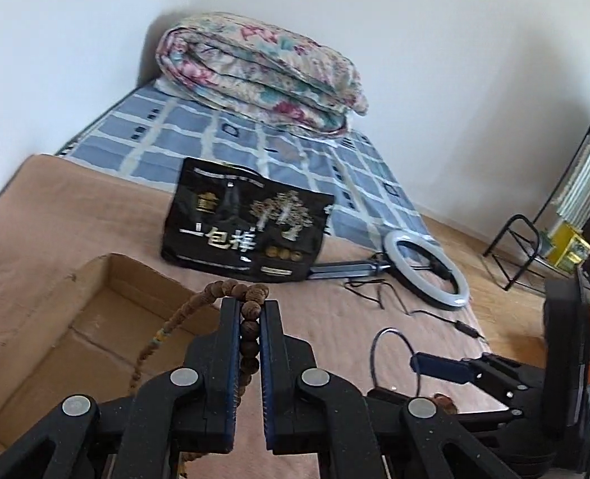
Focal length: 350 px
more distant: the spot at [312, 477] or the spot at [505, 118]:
the spot at [505, 118]
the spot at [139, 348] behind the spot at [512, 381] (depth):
0.129 m
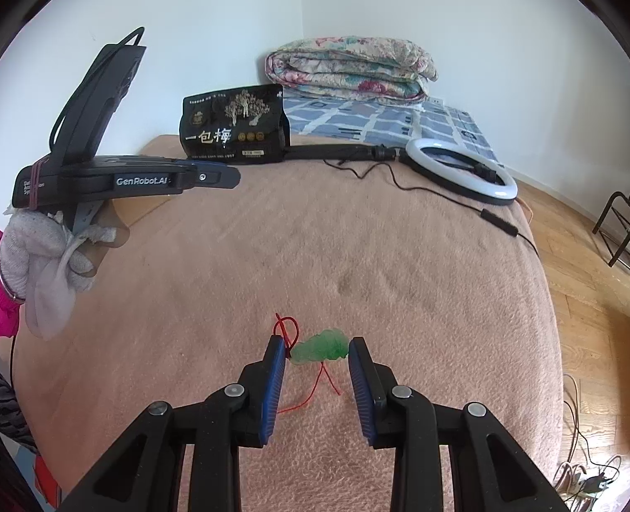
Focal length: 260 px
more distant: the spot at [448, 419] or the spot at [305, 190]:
the spot at [305, 190]
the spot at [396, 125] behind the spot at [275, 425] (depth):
0.555 m
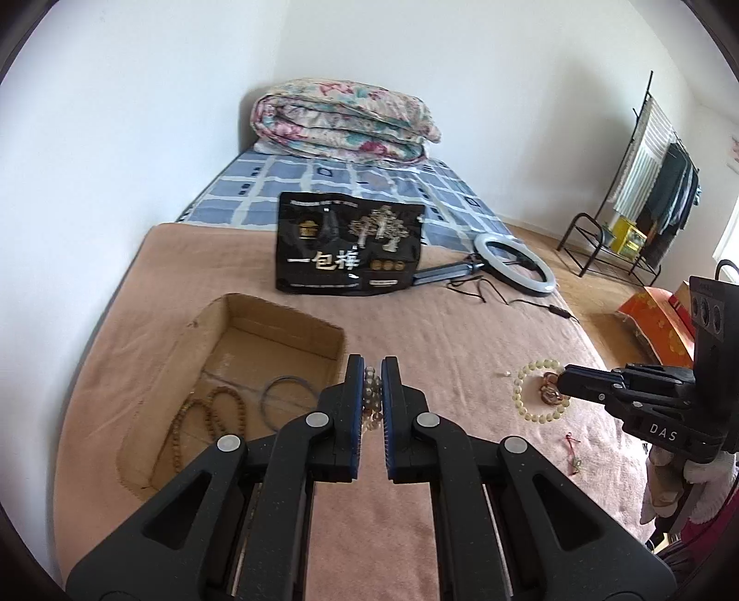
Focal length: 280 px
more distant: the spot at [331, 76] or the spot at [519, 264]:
the spot at [331, 76]
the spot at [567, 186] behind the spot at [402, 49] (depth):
0.611 m
